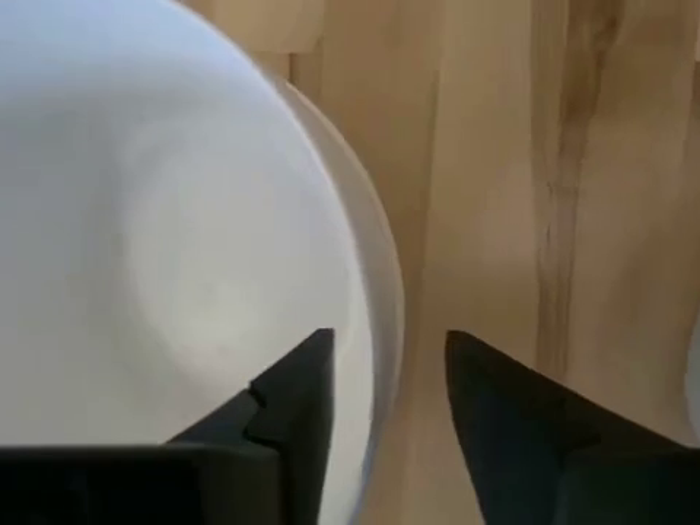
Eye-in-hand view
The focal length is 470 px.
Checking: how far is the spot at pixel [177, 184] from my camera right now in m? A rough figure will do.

0.17 metres or so.

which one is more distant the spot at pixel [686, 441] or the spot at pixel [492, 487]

The spot at pixel [686, 441] is the more distant one.

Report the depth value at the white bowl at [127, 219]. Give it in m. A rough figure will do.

Around 0.18 metres.

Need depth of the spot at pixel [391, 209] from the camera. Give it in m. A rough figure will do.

It's 0.18 metres away.

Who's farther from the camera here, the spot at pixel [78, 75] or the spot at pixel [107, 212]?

That's the spot at pixel [107, 212].

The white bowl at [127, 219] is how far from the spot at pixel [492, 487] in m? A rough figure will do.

About 0.15 metres.

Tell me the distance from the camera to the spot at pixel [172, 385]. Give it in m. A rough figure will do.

0.18 metres.

